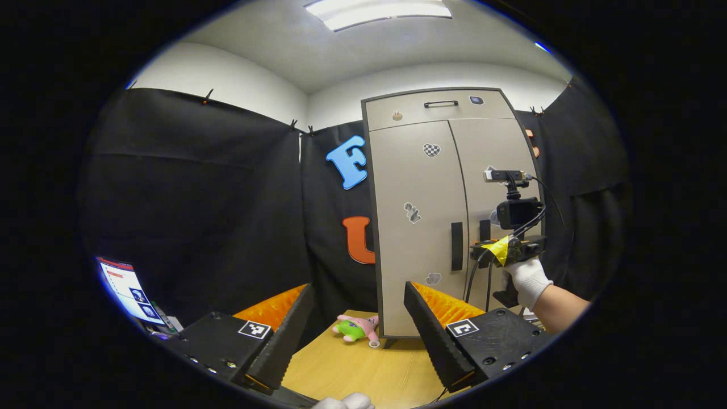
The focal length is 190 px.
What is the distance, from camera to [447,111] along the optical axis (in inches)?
17.67

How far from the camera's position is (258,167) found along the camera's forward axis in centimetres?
81.6

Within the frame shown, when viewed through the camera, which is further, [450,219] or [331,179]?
[331,179]

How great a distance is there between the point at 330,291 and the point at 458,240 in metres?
0.917

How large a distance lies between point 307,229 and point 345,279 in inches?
16.21

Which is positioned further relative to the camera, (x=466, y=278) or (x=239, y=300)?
(x=239, y=300)

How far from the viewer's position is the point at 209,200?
22.75 inches

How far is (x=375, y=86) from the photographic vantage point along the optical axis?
141.0 centimetres

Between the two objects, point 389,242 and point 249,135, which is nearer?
point 389,242

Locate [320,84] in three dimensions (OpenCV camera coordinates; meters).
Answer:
(-0.472, -1.555, 1.552)

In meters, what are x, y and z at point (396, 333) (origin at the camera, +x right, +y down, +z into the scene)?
(0.119, 0.499, 0.478)

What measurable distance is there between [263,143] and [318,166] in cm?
38.2

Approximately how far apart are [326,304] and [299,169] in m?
1.025

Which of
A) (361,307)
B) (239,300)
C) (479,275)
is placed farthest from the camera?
(361,307)

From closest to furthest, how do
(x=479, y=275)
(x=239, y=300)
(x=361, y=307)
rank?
(x=479, y=275), (x=239, y=300), (x=361, y=307)

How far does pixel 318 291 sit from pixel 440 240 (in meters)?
0.937

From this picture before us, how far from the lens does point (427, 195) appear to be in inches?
18.25

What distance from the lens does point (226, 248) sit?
0.626m

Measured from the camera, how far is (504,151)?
390 mm

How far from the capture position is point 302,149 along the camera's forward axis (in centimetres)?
110.0

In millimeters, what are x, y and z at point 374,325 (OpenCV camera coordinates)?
(54, 594, 642)

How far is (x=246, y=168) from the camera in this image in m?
0.750

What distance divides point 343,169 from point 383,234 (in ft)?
2.178
